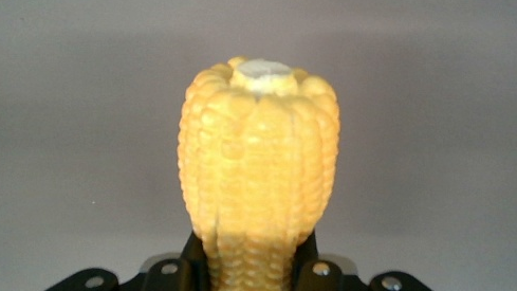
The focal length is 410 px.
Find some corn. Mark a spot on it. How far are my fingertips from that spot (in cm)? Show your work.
Where the fingertips would meet: pixel (258, 238), depth ≈ 16.4 cm
Corn: pixel (257, 150), depth ≈ 11.2 cm
Forward = object depth - fingertip depth = 11.2 - 16.4 = -5.2 cm
Right of the fingertips ≈ 0.3 cm
Down from the fingertips ≈ -4.3 cm
Straight-line distance = sqrt(forward^2 + right^2 + down^2) = sqrt((-5.2)^2 + 0.3^2 + (-4.3)^2) = 6.8 cm
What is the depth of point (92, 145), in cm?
29.9
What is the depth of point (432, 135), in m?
0.293
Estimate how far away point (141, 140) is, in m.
0.297
